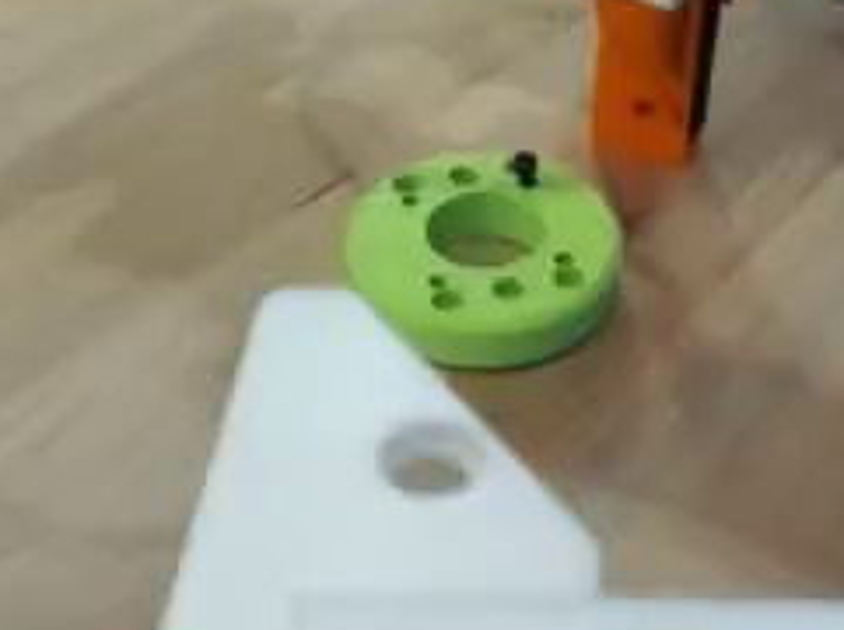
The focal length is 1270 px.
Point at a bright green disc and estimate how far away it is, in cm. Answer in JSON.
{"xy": [485, 253], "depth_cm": 42.5}
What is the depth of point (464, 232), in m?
0.427
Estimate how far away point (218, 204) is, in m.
0.444
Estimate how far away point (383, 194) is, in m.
0.421
